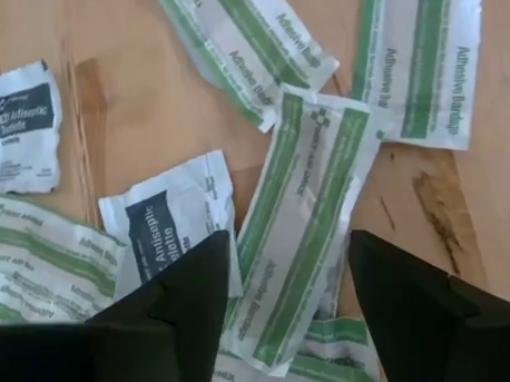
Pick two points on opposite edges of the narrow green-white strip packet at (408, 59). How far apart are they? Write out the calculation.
Physical size ≈ 3.5 cm
Edges: (356, 54), (476, 66)
Size in pixels = √((476 − 356)² + (66 − 54)²) = 121 px
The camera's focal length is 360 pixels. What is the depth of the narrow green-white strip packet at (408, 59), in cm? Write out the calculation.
Distance from the camera = focal length × physical size / size in pixels = 360 × 3.5 / 121 = 10.4 cm
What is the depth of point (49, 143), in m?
0.152
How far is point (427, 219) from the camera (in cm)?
10.7
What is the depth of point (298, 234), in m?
0.118
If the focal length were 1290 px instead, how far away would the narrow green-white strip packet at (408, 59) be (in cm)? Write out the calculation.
Distance from the camera = focal length × physical size / size in pixels = 1290 × 3.5 / 121 = 37.3 cm
